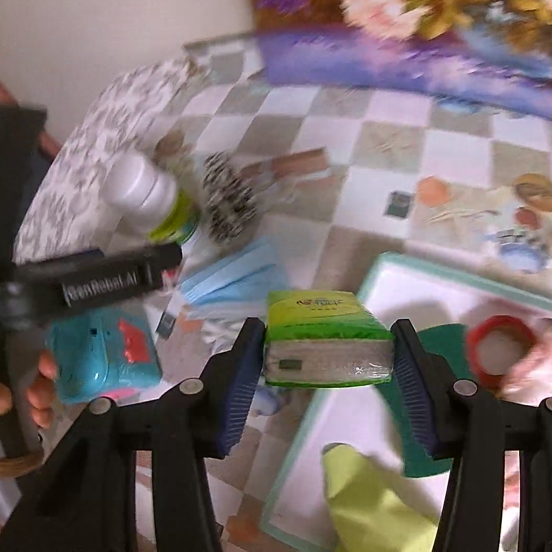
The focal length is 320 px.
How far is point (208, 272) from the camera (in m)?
0.275
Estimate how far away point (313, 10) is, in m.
0.281
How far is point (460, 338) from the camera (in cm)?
18.9
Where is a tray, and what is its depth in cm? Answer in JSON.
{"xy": [401, 286], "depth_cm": 23.9}
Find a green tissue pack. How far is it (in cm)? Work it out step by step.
Location: (322, 338)
Endpoints: (266, 338), (393, 338)
Span in the image = 393 − 266 = 127 px
Actual span ≈ 4.5 cm
Depth = focal length × actual span ÷ span in the image = 320 × 4.5 ÷ 127 = 11.3 cm
